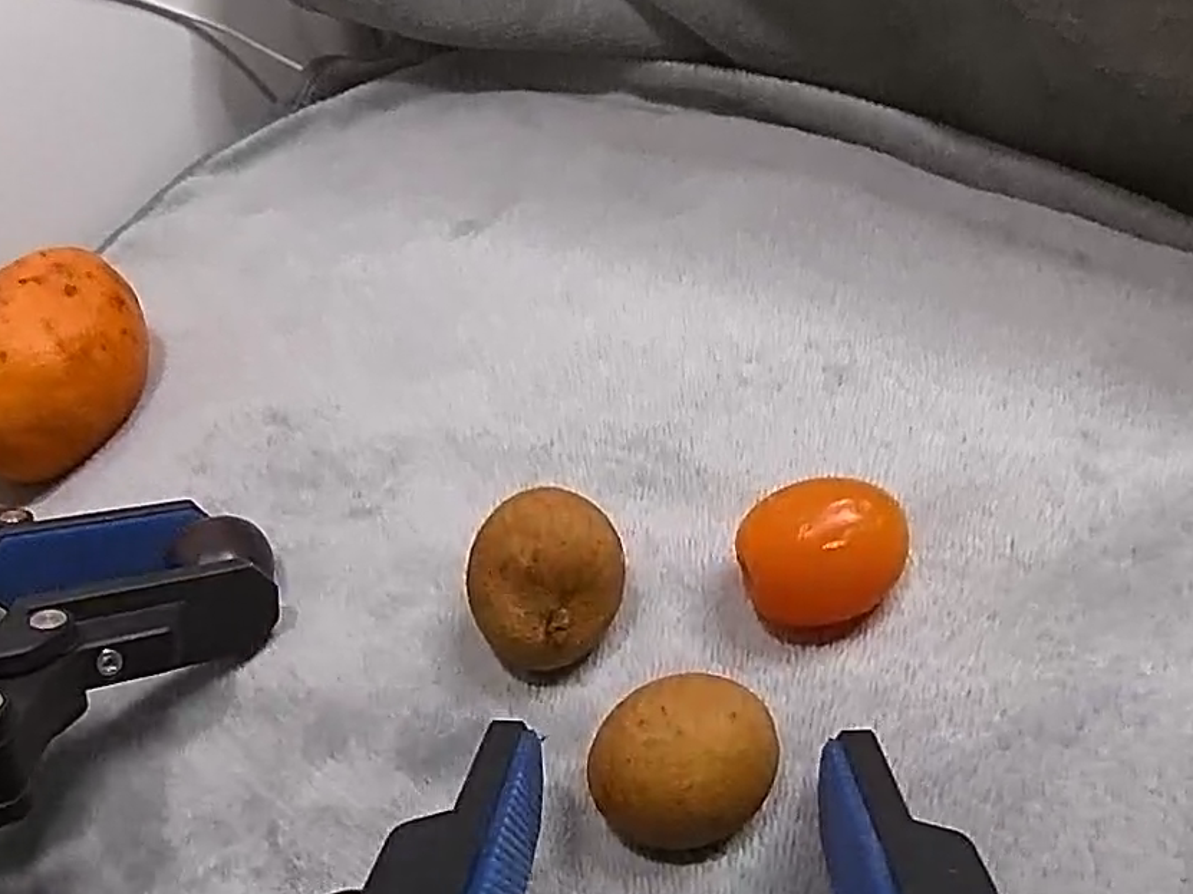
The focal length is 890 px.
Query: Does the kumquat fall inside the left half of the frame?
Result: no
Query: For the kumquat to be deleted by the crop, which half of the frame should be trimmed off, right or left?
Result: right
